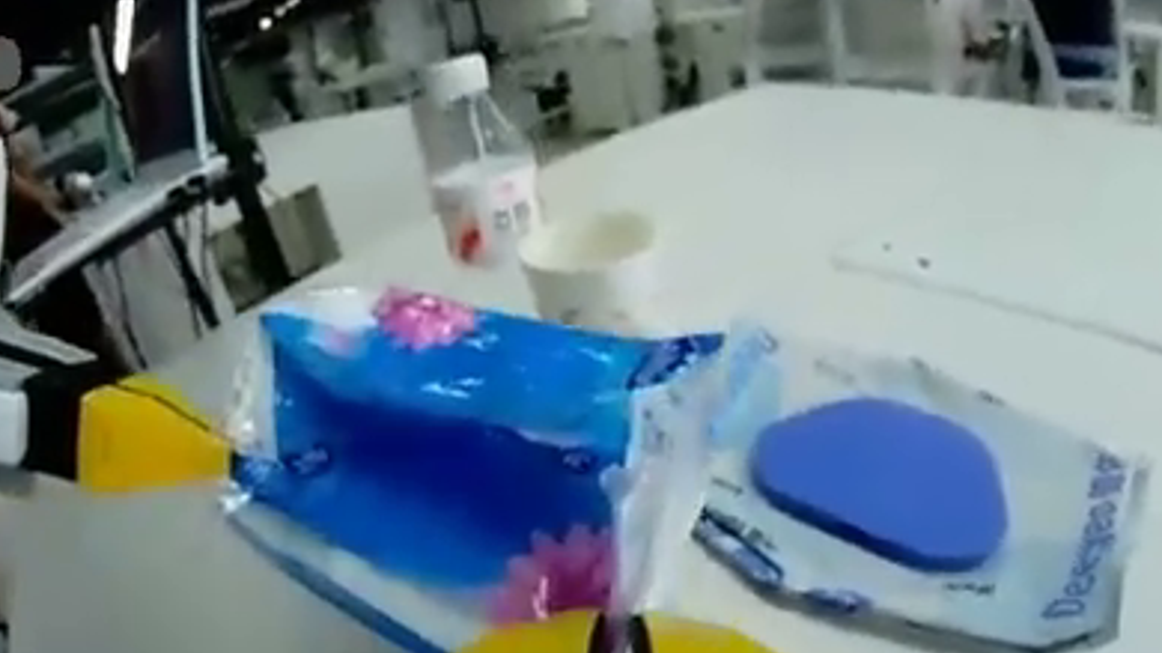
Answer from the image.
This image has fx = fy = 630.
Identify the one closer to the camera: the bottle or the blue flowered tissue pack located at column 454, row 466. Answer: blue flowered tissue pack
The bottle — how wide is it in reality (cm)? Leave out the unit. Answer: 5.8
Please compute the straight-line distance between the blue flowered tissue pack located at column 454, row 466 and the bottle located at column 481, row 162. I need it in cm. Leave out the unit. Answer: 21.5
